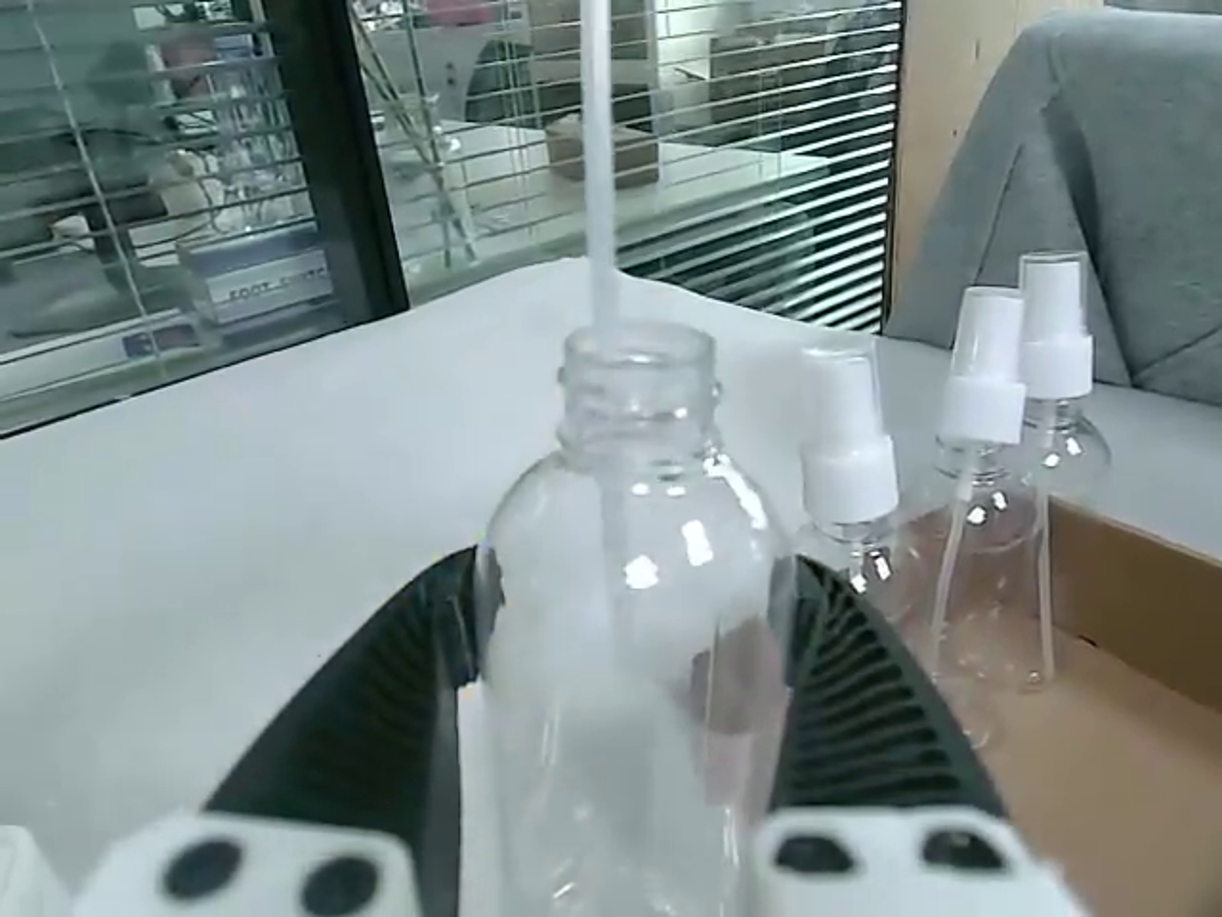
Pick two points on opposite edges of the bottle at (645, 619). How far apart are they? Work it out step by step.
Real span ≈ 4.6 cm
Edge pixels: (478, 619), (791, 619)
Span in pixels = 791 − 478 = 313 px
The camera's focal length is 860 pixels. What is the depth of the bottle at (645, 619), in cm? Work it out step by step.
Depth = focal length × real span ÷ span in pixels = 860 × 4.6 ÷ 313 = 12.6 cm
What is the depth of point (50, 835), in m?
0.28
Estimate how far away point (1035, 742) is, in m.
0.29
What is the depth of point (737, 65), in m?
1.05
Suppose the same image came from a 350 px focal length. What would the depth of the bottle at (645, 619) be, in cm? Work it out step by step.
Depth = focal length × real span ÷ span in pixels = 350 × 4.6 ÷ 313 = 5.1 cm
